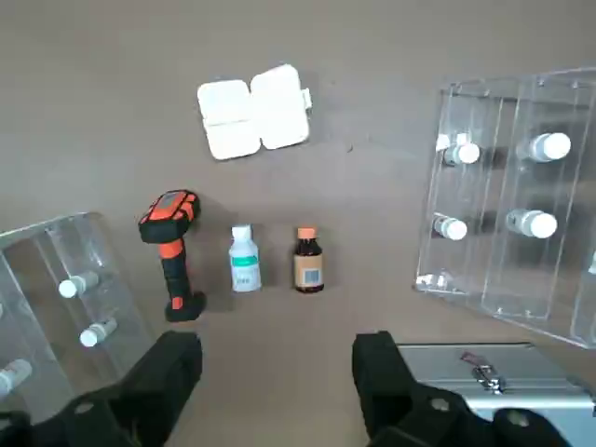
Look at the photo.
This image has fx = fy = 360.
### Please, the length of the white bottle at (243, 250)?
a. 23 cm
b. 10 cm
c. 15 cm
b.

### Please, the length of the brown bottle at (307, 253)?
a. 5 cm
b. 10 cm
b.

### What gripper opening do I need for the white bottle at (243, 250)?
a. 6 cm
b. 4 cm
b.

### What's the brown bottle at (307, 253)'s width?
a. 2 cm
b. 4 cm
b.

